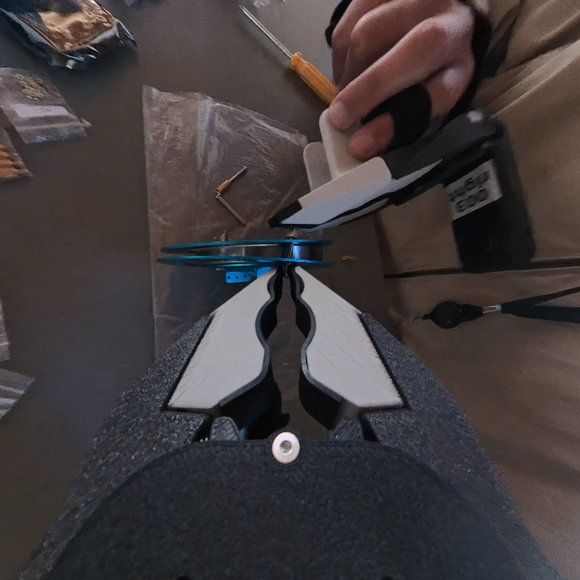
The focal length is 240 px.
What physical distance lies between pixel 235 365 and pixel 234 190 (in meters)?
0.216

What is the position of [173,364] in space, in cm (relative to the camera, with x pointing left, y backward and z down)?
(3.6, -7.5, 2.3)

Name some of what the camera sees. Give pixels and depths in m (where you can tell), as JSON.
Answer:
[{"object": "brown table", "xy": [78, 251], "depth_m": 0.187}, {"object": "small blue bracket", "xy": [240, 276]}, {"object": "blue disc assembly", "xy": [244, 252], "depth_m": 0.137}, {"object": "small brass fastener", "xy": [291, 233]}, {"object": "clear plastic bag", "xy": [201, 150]}]

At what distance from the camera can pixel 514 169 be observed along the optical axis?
0.169m

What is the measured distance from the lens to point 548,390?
21.3 cm

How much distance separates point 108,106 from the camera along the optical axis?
21.1 cm

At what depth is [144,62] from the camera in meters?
0.230

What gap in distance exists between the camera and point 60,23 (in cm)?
18.9

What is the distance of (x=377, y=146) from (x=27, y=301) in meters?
0.252

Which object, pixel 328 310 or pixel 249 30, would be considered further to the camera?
pixel 249 30

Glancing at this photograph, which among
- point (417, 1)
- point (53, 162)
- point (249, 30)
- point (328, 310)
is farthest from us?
point (249, 30)

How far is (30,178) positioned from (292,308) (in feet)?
0.765

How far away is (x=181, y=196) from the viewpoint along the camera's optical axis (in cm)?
22.5

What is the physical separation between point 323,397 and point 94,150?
261 mm

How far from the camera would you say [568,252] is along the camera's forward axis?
0.677ft

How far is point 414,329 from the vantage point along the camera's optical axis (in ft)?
0.998

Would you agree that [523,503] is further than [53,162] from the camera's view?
Yes

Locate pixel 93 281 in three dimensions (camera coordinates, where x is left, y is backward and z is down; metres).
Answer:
(0.152, -0.188, -0.006)
